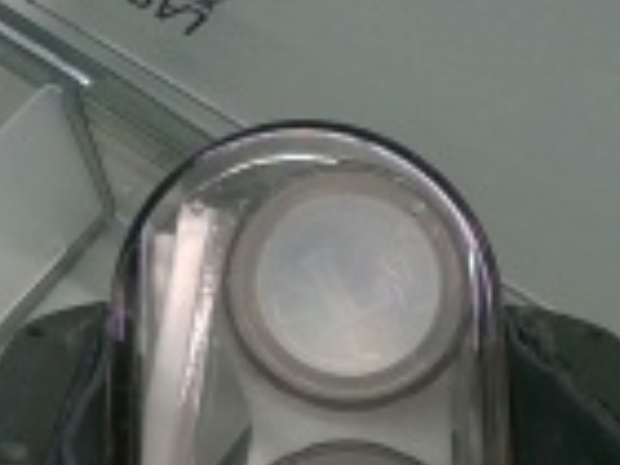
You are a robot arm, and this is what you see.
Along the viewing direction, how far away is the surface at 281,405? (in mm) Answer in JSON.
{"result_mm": 86}

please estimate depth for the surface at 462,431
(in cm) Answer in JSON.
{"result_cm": 9}

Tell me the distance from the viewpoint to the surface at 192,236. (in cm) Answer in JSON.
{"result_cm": 9}

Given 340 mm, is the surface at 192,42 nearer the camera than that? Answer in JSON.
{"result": true}

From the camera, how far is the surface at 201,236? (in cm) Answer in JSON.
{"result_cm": 9}

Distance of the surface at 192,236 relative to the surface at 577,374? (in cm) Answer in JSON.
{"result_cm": 4}

